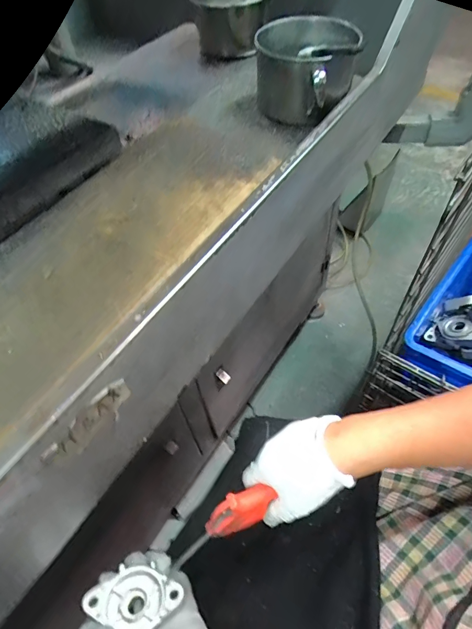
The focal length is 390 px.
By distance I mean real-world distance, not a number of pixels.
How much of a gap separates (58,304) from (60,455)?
0.443ft

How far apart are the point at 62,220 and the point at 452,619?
50.1cm

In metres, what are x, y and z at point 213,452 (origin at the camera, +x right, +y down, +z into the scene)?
(-0.063, 0.383, 1.073)

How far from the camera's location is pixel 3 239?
41.5 cm

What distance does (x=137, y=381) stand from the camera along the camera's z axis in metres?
0.340

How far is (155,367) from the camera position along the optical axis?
359mm

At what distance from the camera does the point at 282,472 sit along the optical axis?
365mm

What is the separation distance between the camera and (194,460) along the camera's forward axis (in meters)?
1.047

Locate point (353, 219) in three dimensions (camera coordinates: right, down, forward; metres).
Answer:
(0.460, -0.372, 1.516)

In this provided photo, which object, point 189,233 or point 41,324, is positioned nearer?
point 41,324

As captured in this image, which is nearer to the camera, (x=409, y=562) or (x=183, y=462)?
(x=409, y=562)

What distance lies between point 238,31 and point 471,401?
0.677 m

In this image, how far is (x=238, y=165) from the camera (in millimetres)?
452

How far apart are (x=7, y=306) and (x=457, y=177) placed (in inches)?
19.51

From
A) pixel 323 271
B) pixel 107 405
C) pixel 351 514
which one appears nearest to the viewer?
pixel 107 405

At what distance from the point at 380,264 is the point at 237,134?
1.145 meters

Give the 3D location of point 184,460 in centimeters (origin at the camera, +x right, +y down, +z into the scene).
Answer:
(-13.8, 38.9, 103.5)

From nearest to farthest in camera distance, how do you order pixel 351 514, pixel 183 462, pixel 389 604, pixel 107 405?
pixel 107 405, pixel 389 604, pixel 351 514, pixel 183 462

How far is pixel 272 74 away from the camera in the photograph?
0.505 metres

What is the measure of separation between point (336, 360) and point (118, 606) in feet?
3.248

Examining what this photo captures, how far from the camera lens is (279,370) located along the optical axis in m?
1.234

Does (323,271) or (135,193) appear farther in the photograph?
(323,271)

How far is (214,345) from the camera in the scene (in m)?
0.456
